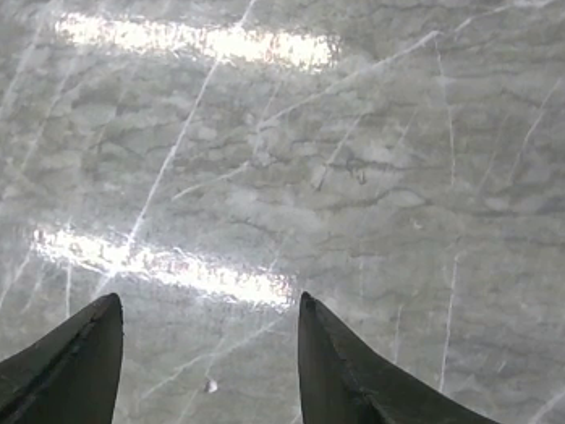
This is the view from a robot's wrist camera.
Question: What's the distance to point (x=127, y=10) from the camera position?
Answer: about 33.1 cm

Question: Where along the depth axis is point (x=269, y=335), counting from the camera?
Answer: about 32.7 cm

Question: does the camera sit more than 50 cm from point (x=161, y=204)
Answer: no

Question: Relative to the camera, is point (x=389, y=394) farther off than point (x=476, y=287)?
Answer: no

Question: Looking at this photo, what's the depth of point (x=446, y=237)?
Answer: about 30.1 cm

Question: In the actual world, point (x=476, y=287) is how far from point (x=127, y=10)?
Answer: about 22.3 cm

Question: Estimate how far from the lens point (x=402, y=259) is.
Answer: about 30.7 cm

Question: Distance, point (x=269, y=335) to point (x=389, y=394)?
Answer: about 24.1 cm

